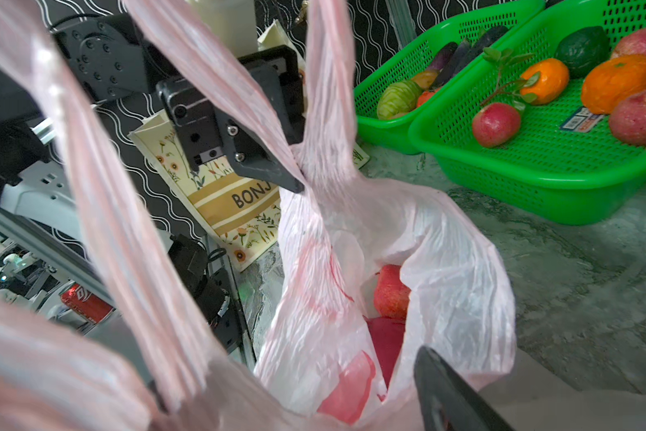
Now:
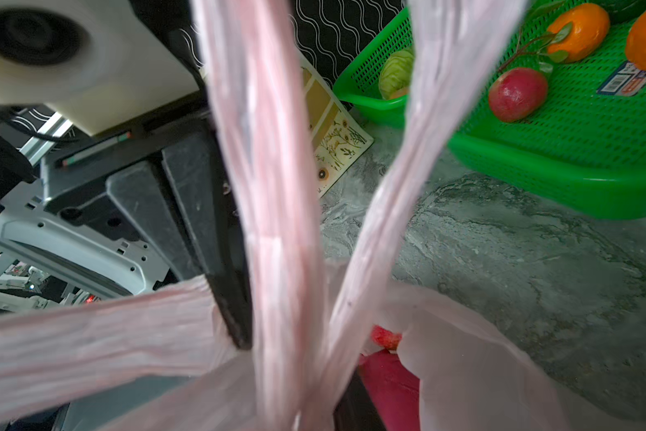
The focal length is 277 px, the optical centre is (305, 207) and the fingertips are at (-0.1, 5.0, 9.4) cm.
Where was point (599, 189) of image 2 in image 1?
[561, 191]
